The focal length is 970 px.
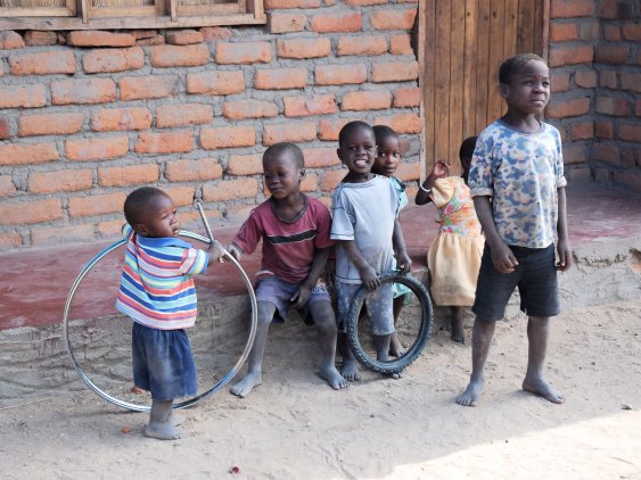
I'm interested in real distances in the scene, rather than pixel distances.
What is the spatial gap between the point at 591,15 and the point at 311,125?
2170 mm

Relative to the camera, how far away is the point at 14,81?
5100 millimetres

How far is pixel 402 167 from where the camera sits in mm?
6101

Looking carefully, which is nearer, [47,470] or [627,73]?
[47,470]

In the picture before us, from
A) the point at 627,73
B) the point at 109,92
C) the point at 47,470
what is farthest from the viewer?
the point at 627,73

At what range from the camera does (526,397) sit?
445 centimetres

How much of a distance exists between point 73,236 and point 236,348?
131cm

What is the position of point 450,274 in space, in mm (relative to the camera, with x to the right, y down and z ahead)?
(655, 175, 4905)

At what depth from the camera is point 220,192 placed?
565cm

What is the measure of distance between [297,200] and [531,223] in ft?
3.53

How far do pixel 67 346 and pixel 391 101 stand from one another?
108 inches

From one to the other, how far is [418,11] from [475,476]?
3161mm

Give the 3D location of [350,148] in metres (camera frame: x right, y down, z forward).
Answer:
(0.14, -0.42, 4.49)

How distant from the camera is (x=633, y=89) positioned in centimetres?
637

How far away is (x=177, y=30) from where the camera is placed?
539 cm

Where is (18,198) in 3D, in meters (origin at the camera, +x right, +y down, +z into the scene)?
(-1.62, -0.22, 5.22)

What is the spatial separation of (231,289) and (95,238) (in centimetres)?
114

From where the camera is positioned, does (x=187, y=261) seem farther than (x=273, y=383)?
No

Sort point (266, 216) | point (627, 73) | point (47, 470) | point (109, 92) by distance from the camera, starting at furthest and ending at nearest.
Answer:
1. point (627, 73)
2. point (109, 92)
3. point (266, 216)
4. point (47, 470)

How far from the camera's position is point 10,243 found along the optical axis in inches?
207

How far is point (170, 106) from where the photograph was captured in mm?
5427

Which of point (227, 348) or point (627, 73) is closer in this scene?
point (227, 348)

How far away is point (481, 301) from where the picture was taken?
4300 mm
